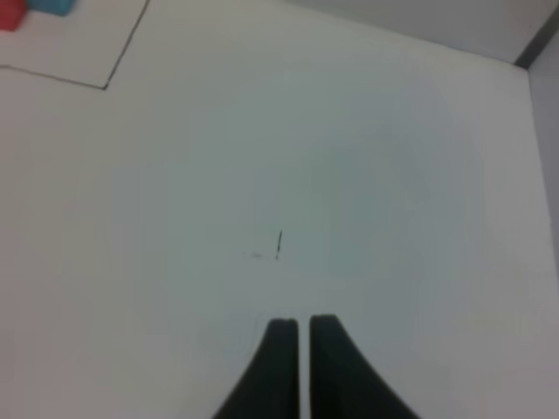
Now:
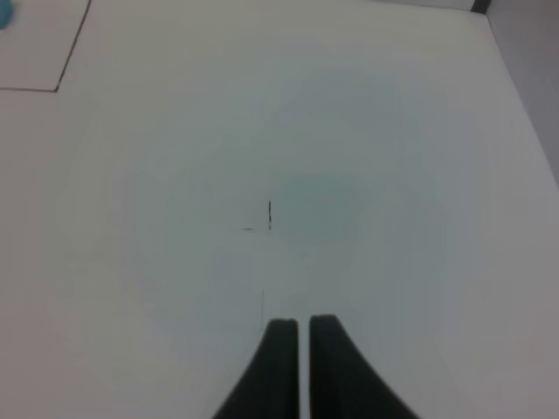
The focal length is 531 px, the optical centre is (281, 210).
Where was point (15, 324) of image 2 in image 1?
[35, 311]
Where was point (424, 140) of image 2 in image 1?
[438, 193]
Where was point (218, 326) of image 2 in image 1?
[212, 344]
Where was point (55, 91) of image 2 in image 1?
[104, 88]
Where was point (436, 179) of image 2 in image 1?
[440, 234]
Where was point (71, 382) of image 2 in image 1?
[76, 373]
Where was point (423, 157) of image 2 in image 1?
[433, 209]
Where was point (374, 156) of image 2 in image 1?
[386, 201]
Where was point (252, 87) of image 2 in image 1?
[286, 112]
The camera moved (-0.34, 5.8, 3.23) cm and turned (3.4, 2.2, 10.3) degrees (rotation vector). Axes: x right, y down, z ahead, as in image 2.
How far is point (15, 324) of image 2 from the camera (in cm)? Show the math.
Match in image 1: (35, 311)
Lens distortion: small
Without the rotation = (35, 311) rotated by (-3.4, -2.2, -10.3) degrees = (32, 392)
Parallax in y = 392 - 324 = 68 px
Pixels from centre = 392 - 210 = 182 px
Depth = (focal length * move down - pixels from centre * move ahead) / parallax = (531 * 5.8 - 182 * 3.23) / 68 = (3079.8 - 587.86) / 68 = 2491.94 / 68 = 36.6 cm
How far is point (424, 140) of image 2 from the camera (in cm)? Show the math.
Match in image 1: (438, 193)
Lens distortion: small
Without the rotation = (438, 193) rotated by (-3.4, -2.2, -10.3) degrees = (413, 199)
Parallax in y = 199 - 140 = 59 px
Pixels from centre = 199 - 210 = -11 px
Depth = (focal length * move down - pixels from centre * move ahead) / parallax = (531 * 5.8 - (-11) * 3.23) / 59 = (3079.8 - (-35.53)) / 59 = 3115.33 / 59 = 52.8 cm
